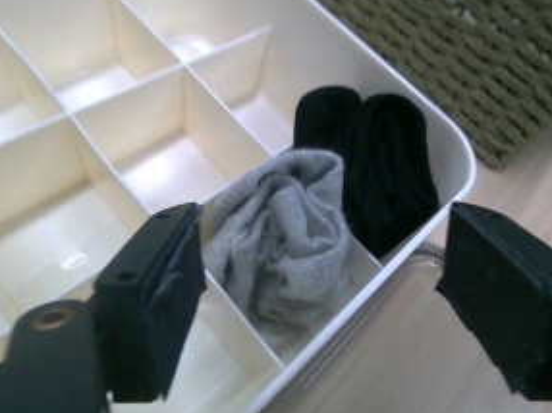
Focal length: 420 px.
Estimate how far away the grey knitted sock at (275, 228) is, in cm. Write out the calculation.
Real size ≈ 6.1 cm
Edge pixels: (275, 159), (275, 321)
Size in the image = 321 − 159 = 162 px
Depth = focal length × real size / size in the image = 420 × 6.1 / 162 = 15.8 cm
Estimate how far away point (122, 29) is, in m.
0.222
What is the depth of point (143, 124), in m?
0.209
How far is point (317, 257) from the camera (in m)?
0.138
